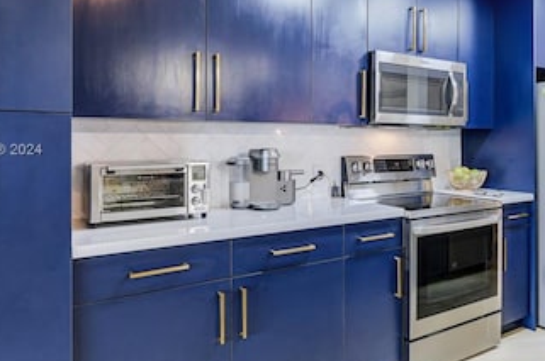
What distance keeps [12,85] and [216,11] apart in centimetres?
97

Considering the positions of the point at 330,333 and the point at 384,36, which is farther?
the point at 384,36

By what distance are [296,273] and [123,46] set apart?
121 cm

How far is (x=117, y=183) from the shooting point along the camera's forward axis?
7.28 feet

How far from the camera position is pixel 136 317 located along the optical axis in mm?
1942

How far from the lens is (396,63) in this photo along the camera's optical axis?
2.79 m

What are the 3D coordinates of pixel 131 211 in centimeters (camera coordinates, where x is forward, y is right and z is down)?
(223, -56, 12)

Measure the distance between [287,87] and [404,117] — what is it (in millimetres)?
774

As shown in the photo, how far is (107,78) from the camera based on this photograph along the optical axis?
2.18 metres

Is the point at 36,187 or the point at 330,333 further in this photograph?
the point at 330,333

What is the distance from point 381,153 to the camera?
318 centimetres

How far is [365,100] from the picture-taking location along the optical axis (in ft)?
9.08

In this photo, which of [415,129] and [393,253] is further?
[415,129]

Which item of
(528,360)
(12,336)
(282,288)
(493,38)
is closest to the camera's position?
(12,336)

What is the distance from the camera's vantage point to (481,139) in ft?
11.2

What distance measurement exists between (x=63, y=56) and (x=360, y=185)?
1.82m

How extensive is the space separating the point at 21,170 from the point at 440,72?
7.55 feet

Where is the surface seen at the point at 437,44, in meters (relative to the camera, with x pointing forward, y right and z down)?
(3.00, 1.07, -0.89)

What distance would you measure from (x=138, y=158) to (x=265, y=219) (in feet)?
2.34

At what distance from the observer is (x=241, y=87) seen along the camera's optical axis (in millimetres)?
2434

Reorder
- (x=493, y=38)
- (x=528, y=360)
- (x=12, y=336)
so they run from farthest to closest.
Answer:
(x=493, y=38) → (x=528, y=360) → (x=12, y=336)

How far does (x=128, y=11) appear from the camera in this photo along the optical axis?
7.14 feet

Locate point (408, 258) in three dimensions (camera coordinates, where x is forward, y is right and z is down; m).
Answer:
(2.48, 0.71, 0.40)
